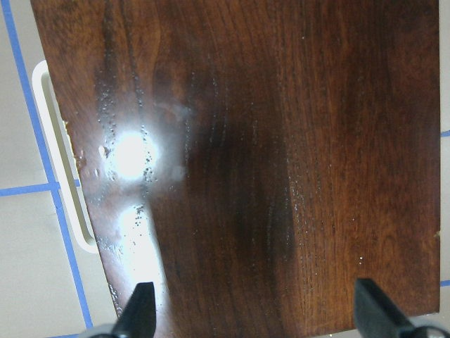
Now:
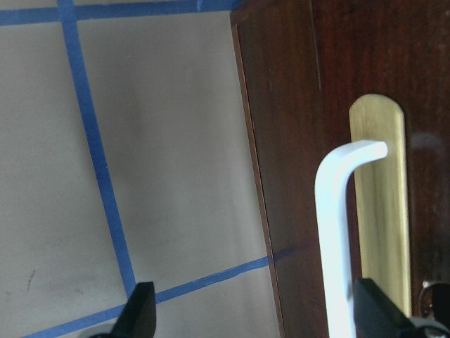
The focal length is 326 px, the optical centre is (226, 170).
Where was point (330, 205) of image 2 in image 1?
[37, 91]
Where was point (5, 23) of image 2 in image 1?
out of view
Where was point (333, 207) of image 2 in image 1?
[38, 92]
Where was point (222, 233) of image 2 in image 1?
hidden
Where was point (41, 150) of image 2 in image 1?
out of view
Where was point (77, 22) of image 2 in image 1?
out of view
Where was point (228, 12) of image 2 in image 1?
out of view
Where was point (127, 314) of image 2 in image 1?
on the gripper
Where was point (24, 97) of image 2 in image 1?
out of view
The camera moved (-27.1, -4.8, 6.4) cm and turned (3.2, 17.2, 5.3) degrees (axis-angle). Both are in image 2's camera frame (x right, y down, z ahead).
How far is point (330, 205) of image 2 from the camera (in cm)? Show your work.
In image 1: (37, 91)
Lens distortion: small
With the camera's turn undone = (37, 91) rotated by (-3.2, -17.2, -5.3) degrees = (-132, 119)
Shift in x = -132 − 330 = -462 px
Pixels from centre = -132 − 226 = -358 px
Depth = (focal length × move right − pixels from centre × move ahead) ÷ shift = (326 × (-27.1) − (-358) × 6.4) ÷ (-462) = (-8834.6 − (-2291.2)) ÷ (-462) = -6543.4 ÷ (-462) = 14.2 cm
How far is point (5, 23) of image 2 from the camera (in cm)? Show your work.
In image 1: out of view, so can't triangulate
Estimated depth ≈ 22.2 cm
